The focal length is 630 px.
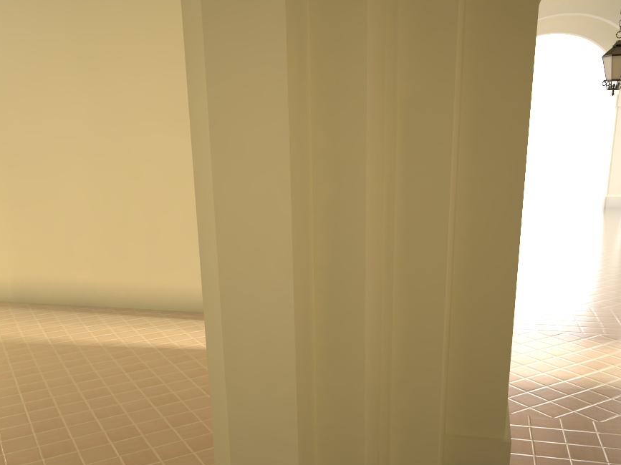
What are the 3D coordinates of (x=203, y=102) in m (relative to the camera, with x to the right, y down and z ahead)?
(-0.50, -0.60, 3.09)

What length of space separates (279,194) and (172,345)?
634cm

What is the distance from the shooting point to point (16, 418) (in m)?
6.22

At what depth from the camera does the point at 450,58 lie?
3.51 metres

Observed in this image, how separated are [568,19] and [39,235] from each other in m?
20.1

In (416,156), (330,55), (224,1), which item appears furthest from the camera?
(416,156)

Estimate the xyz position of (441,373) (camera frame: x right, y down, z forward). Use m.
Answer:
(0.80, 0.85, 3.75)

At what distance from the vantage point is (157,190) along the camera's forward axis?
10149mm

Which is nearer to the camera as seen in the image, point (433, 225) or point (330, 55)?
point (330, 55)

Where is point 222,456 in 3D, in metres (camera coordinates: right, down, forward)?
(-0.49, 1.25, 3.36)

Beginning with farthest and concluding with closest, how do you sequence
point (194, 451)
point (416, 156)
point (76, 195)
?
point (76, 195), point (194, 451), point (416, 156)

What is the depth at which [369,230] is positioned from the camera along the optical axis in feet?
10.1

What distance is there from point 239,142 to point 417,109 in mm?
1282

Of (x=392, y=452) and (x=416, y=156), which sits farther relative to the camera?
(x=392, y=452)

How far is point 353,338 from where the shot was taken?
3063mm

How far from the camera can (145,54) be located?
9877mm

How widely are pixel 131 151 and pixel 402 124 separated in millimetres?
7376

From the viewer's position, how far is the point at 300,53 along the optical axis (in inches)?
110

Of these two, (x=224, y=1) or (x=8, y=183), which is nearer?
(x=224, y=1)

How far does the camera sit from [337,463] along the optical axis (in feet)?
10.4

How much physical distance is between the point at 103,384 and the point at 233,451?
4721 mm

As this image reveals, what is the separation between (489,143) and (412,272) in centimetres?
129

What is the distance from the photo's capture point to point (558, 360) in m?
7.65
